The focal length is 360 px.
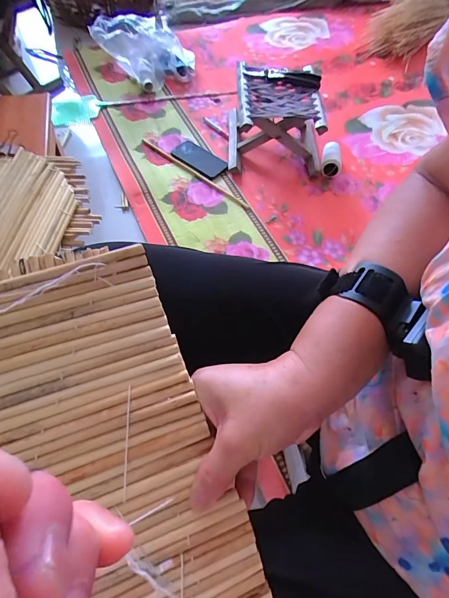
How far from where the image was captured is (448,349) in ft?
0.634

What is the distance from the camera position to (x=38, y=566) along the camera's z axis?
0.224ft

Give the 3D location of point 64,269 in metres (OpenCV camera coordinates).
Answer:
(-0.108, -0.020, 0.244)

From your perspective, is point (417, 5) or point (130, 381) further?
point (417, 5)

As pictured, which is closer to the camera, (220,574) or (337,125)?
(220,574)

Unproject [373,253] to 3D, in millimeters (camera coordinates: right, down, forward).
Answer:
(113, -34, 273)

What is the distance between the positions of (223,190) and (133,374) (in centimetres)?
78.0

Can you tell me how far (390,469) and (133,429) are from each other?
19.0 cm

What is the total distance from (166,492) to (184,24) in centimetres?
153.7

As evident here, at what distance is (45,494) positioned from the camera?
0.262 feet

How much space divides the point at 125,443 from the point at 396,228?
0.820 ft

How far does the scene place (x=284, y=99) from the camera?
898mm

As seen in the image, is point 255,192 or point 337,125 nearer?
point 255,192

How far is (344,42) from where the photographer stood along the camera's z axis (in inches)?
53.19

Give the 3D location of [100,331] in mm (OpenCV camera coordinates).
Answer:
(-83, 22, 242)

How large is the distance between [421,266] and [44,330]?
26.1cm

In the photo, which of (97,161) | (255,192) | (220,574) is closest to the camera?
(220,574)

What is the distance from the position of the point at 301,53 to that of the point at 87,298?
1415 mm

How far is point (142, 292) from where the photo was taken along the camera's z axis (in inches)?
9.90

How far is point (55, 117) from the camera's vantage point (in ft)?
3.518

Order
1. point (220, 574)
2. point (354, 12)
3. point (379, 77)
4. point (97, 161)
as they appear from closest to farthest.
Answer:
point (220, 574)
point (97, 161)
point (379, 77)
point (354, 12)

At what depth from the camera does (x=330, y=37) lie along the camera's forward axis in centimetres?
136.9

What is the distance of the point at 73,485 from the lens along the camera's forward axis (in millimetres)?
219
